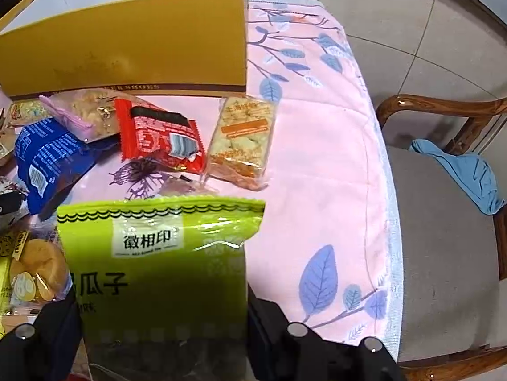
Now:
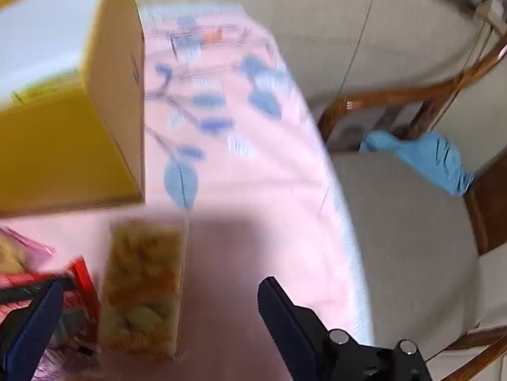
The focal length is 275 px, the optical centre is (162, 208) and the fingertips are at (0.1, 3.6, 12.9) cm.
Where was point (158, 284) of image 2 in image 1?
[256, 126]
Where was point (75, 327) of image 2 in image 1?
[189, 149]
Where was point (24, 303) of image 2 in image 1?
[156, 119]
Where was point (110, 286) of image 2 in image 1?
[223, 123]
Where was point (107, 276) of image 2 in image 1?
[220, 119]
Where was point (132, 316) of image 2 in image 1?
[236, 141]
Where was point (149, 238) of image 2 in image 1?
[252, 103]
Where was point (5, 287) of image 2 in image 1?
[143, 108]
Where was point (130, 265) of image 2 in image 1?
[238, 114]
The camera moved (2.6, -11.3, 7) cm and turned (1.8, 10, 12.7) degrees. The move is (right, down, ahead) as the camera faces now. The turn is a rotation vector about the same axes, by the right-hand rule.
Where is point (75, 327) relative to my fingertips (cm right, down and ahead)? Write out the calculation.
Same point in image 1: (189, 149)
Lens distortion: too large to triangulate
Depth ≈ 15.2 cm
Right of the camera ≈ -5.4 cm
Down from the camera ≈ 7.4 cm
Offset = (right, down, depth) - fingertips = (-5.4, 7.4, 15.2) - (0.1, 3.6, 12.9) = (-5.5, 3.8, 2.3) cm
Between the fingers? no
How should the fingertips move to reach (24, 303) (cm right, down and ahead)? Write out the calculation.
Same point in image 1: (156, 119)
Lens distortion: too large to triangulate
Depth ≈ 14.0 cm
Right of the camera ≈ -8.1 cm
Down from the camera ≈ 5.6 cm
Offset = (right, down, depth) - fingertips = (-8.1, 5.6, 14.0) - (0.1, 3.6, 12.9) = (-8.2, 2.0, 1.1) cm
Between the fingers? no
